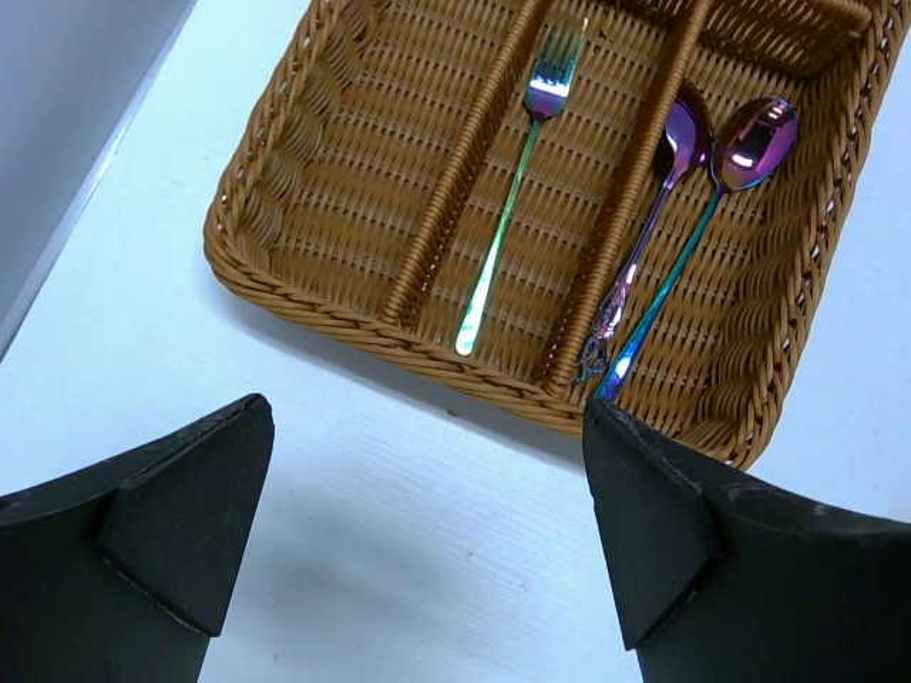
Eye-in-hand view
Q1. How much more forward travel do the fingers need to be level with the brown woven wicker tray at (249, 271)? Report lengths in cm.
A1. 11.4 cm

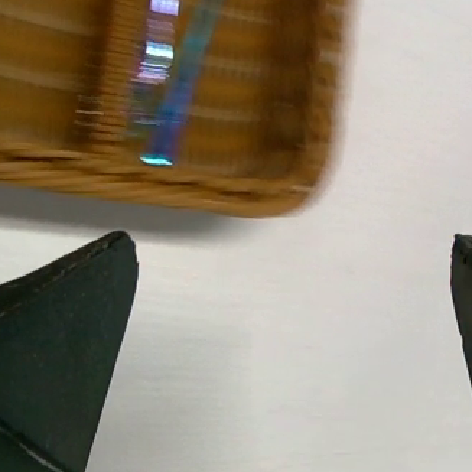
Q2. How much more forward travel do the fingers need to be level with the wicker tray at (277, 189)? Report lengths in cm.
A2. 7.5 cm

